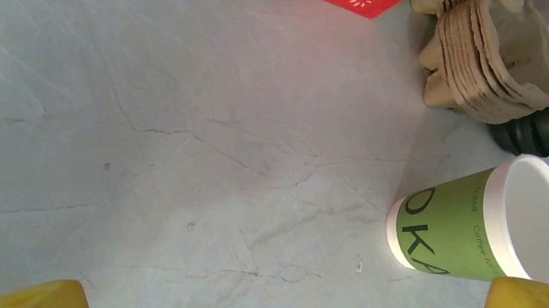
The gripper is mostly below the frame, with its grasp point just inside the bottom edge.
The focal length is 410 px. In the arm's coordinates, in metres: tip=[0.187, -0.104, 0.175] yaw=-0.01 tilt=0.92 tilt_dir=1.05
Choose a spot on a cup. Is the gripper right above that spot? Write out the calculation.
Cup: pixel (501, 221)
Going straight down, the gripper lands at: (127, 288)
Gap right in the image ≈ 0.184 m
Gap up in the image ≈ 0.036 m
Image right, in the arm's axes = (cos(yaw), sin(yaw)) = (cos(-0.01), sin(-0.01)) = (1.000, -0.010)
Image up, in the arm's axes = (-sin(yaw), cos(yaw)) = (0.010, 1.000)
Move = gap right × image right + gap up × image up = 0.184 × (1.000, -0.010) + 0.036 × (0.010, 1.000) = (0.184, 0.034) m
Goal = tip + move = (0.187, -0.104) + (0.184, 0.034) = (0.371, -0.070) m
Length of the move = √(0.184² + 0.034²) = 0.187 m
Lined up (within 0.02 m)? 0.187 ≥ 0.02, so no
